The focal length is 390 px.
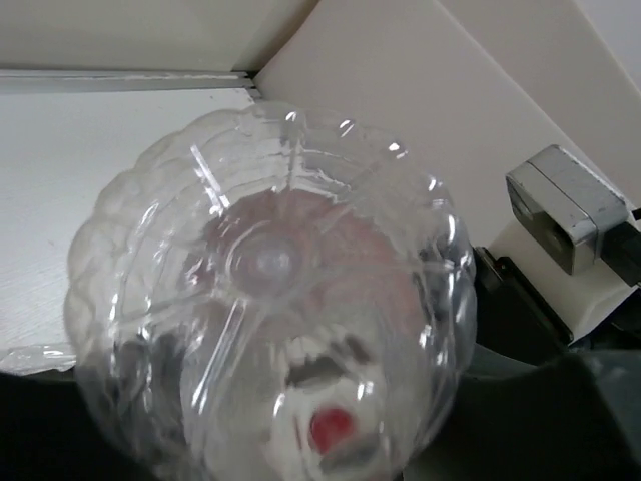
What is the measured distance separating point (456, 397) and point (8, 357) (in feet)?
1.51

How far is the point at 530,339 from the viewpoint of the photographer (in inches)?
6.84

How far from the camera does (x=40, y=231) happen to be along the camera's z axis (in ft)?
1.47

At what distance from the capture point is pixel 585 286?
0.550 ft

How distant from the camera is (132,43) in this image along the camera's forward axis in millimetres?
630

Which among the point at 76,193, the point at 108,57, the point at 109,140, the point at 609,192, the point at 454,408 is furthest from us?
the point at 108,57

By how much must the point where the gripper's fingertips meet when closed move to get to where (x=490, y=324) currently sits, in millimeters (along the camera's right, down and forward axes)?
(87, 22, 40)

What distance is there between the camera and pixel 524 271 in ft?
0.62

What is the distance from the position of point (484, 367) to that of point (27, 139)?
60.0 cm

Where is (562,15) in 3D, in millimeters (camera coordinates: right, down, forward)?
(384, -370, 623)

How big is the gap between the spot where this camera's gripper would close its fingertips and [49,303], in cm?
40.3

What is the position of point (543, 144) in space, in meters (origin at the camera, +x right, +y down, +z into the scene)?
(0.390, -0.179, 0.688)

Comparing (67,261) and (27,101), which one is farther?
(27,101)

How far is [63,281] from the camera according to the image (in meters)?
0.44

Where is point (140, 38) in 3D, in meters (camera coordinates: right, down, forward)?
(-0.297, -0.338, 0.631)

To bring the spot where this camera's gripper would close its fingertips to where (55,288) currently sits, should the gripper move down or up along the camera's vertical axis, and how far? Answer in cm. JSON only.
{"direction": "down", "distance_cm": 3.1}

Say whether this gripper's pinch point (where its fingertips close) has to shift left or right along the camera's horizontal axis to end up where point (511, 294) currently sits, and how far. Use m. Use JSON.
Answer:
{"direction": "right", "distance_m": 0.093}

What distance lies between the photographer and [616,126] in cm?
62.9

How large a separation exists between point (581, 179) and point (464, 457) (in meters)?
0.13

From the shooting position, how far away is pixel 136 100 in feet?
2.07

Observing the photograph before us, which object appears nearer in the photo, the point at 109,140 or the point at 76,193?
the point at 76,193

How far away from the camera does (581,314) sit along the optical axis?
0.17m

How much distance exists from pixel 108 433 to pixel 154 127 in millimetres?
653

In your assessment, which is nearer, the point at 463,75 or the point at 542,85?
the point at 542,85

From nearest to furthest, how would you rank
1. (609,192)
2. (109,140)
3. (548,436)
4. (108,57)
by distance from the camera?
(548,436) < (609,192) < (109,140) < (108,57)

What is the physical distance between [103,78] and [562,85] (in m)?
0.76

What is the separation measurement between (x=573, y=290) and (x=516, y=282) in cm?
2.4
